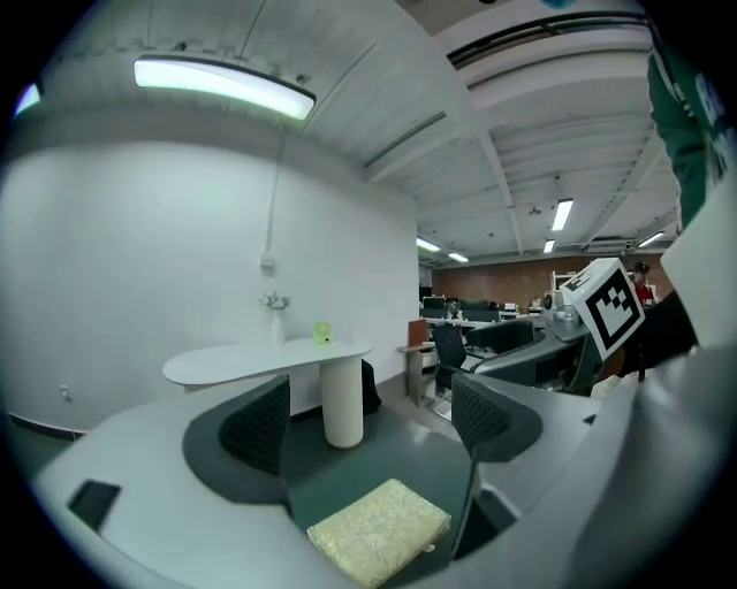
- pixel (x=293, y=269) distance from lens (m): 1.34
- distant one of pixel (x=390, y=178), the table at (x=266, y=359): pixel (x=390, y=178)
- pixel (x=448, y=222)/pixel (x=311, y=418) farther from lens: pixel (x=448, y=222)
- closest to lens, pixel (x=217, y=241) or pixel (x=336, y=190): pixel (x=217, y=241)
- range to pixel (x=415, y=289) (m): 2.52
